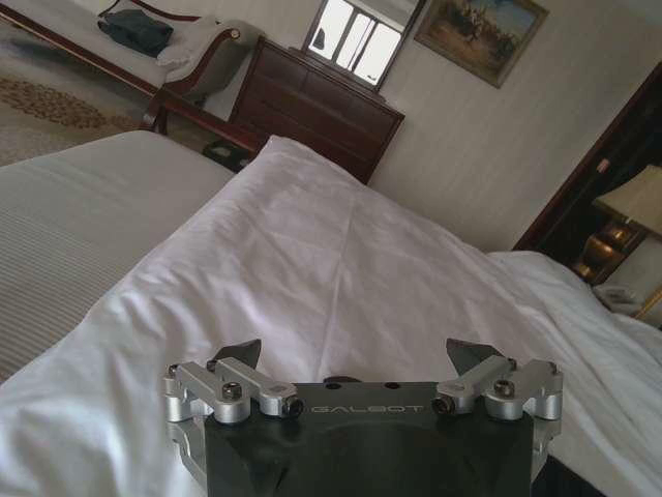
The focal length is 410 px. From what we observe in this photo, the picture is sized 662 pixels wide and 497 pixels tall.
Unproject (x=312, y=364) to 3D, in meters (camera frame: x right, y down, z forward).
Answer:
(-0.029, 0.161, 0.592)

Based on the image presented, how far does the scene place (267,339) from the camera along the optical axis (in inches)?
23.49

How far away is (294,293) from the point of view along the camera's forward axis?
2.377 feet

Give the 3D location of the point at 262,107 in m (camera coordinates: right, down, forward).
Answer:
(-0.520, -1.076, 2.982)

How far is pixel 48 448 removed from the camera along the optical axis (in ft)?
1.136

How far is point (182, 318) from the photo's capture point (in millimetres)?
549

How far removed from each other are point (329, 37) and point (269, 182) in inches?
97.07

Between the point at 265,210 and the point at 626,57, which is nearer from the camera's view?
the point at 265,210

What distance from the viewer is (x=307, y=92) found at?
9.585 feet

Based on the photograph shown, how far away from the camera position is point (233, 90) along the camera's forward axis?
10.963 feet

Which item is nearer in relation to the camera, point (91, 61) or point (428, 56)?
point (91, 61)

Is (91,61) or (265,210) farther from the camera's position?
(91,61)

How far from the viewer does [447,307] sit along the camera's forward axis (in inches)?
40.22

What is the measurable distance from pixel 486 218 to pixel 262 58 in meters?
2.336

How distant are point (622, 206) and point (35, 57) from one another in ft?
12.880

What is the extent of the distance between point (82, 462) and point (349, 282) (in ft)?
1.915

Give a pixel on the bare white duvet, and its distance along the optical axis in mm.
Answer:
(341,259), 934 mm

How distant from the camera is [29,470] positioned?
32.9 cm
